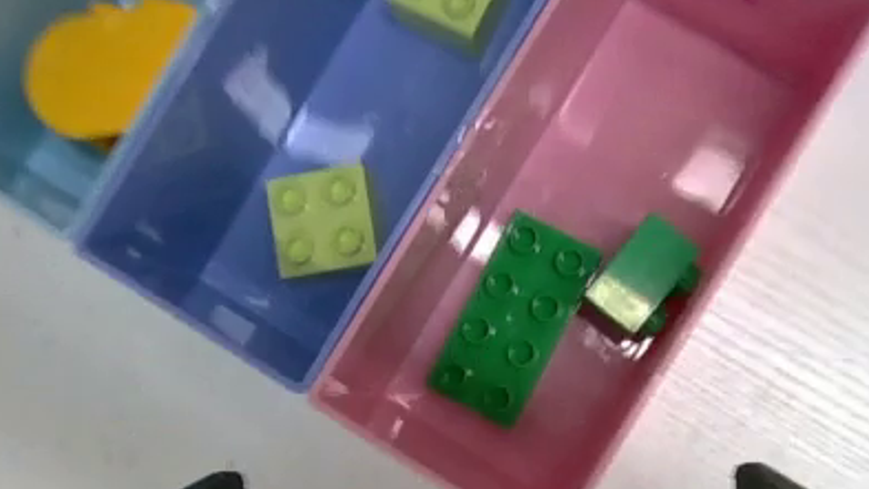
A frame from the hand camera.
- If something struck the periwinkle bin at (301, 78) on its right as seen in the photo, would the periwinkle bin at (301, 78) move toward the middle or the edge of the frame?
- the edge
- For someone behind the camera facing the same way, is the periwinkle bin at (301, 78) on their left-hand side?
- yes
